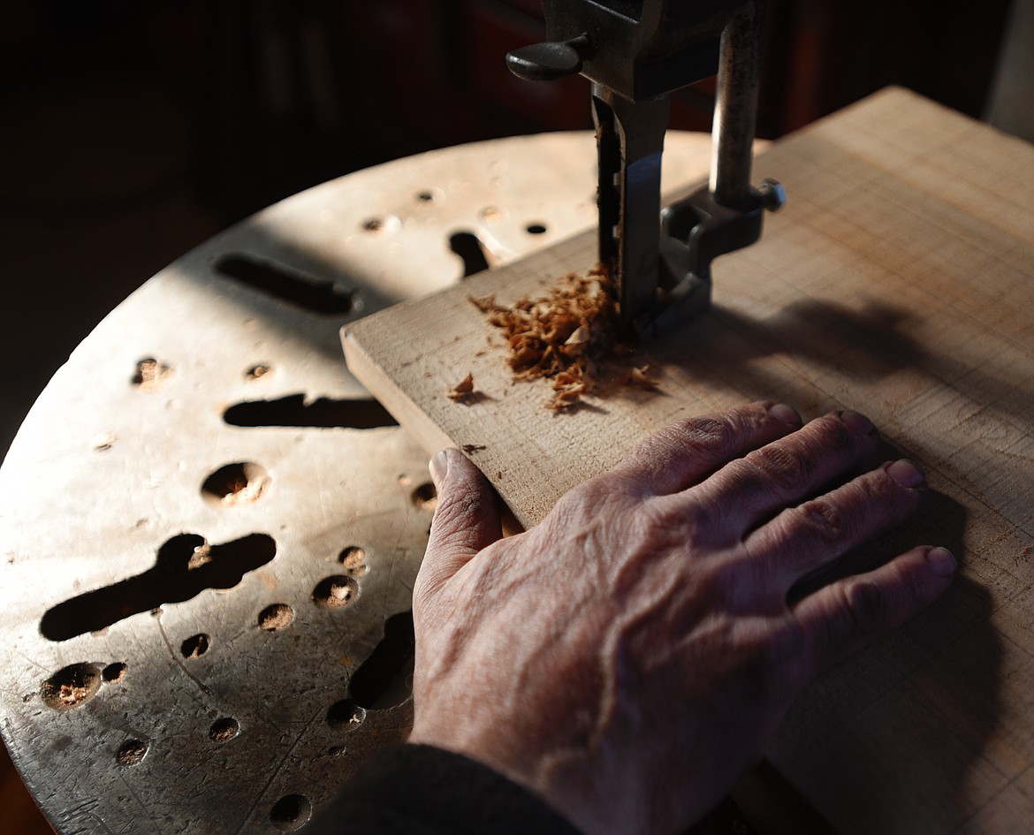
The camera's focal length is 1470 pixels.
viewer distance to the black knob at x=549, y=59 (millimeters) = 565
the pile of wood shavings at x=561, y=335 measured width (millimeters) = 68
depth reading for the pile of wood shavings at x=561, y=335 (millimeters) = 667
